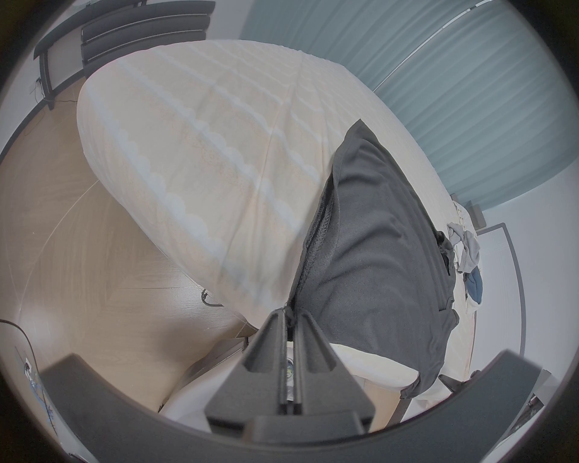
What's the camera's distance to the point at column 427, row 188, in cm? 50.1 centimeters
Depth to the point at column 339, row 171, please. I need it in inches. 8.1 inches
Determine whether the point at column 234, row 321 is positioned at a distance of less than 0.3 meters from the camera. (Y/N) N
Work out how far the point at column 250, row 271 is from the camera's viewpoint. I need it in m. 0.132 meters
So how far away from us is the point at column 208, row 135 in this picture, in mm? 143 millimeters
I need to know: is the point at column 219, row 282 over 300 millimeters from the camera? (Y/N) N
